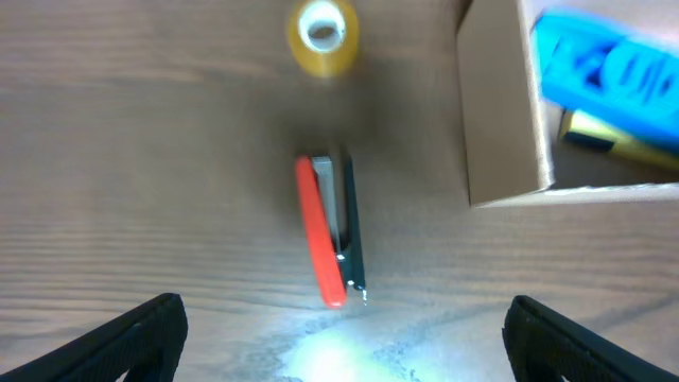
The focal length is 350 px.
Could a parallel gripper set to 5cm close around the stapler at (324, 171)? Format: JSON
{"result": true}
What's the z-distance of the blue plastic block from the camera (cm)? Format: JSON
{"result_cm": 21.5}
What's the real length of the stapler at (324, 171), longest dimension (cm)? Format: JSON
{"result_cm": 10.2}
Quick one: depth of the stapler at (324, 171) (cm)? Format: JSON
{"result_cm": 24.2}
